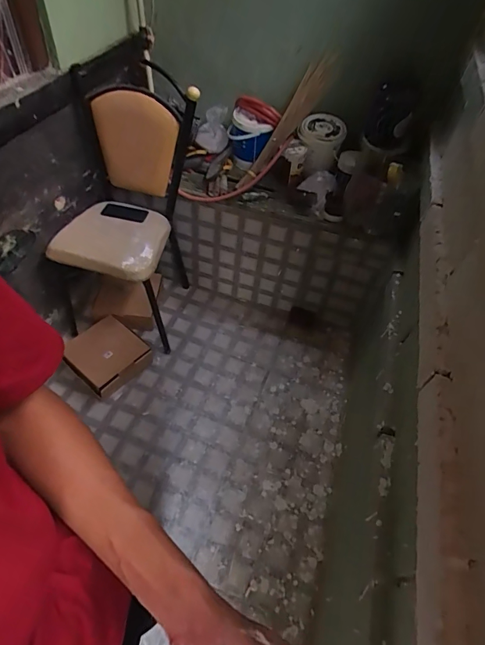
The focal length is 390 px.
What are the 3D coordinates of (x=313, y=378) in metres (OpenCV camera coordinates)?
(0.308, 0.246, 1.699)

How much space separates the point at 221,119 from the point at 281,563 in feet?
5.328

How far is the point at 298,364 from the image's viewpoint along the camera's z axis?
1.747 meters

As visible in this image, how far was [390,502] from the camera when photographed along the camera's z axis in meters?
0.886

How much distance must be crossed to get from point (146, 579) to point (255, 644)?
3.83 inches

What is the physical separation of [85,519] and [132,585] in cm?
6.8

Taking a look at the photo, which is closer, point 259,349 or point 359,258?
point 359,258

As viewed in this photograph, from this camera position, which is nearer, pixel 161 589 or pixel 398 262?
pixel 161 589

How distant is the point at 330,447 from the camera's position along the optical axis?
1.521 metres

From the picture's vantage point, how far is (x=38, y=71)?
3.681 feet

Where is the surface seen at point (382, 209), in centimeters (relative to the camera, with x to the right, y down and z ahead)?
(46.8, -37.6, 129.6)

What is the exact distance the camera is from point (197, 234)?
5.484 ft

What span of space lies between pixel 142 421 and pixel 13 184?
92.5 cm

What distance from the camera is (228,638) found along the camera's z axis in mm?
293

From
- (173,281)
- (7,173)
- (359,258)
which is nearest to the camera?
(7,173)

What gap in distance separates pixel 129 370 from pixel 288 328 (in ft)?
2.476

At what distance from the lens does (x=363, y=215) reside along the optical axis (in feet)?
4.449

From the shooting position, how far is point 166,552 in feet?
1.074

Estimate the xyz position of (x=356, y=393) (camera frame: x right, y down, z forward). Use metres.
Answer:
(0.478, 0.298, 1.636)

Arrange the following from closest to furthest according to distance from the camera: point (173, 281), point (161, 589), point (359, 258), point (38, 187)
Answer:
point (161, 589) < point (38, 187) < point (359, 258) < point (173, 281)

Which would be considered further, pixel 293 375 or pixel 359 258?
pixel 293 375

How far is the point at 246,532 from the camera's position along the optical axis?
53.01 inches

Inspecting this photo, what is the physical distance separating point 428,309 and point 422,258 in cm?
20.2
